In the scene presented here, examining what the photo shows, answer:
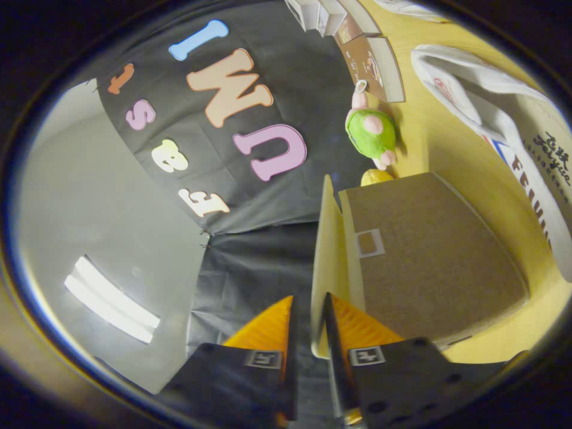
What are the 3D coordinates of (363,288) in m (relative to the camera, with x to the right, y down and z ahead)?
(0.062, 0.070, 0.141)

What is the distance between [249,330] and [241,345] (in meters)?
0.02

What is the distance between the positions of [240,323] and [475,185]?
1.10 metres

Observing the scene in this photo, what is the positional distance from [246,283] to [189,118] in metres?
1.07

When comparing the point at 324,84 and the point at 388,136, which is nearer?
the point at 388,136

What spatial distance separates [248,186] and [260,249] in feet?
1.50

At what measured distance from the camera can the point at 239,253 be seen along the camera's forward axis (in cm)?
127.4

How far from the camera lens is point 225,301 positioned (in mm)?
1011

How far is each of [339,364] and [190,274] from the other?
5.277ft

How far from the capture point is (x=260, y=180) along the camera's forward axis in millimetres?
1060

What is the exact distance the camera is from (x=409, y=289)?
12.1 cm

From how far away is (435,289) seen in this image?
10.9 centimetres

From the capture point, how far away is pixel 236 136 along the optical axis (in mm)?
856

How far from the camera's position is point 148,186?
1.28 m

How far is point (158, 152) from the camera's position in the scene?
0.98 metres

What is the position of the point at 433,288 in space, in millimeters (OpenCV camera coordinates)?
(114, 66, 111)

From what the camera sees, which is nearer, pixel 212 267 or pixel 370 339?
pixel 370 339

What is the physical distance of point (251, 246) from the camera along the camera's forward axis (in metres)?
1.28

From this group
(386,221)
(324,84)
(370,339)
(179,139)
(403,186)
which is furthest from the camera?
(179,139)

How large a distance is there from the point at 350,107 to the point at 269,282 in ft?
3.41

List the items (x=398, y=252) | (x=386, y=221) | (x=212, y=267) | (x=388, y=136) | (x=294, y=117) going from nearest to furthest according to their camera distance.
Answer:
(x=398, y=252)
(x=386, y=221)
(x=388, y=136)
(x=294, y=117)
(x=212, y=267)

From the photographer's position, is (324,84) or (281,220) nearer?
(324,84)

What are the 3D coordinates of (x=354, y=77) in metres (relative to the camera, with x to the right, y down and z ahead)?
(0.173, -0.452, 0.398)
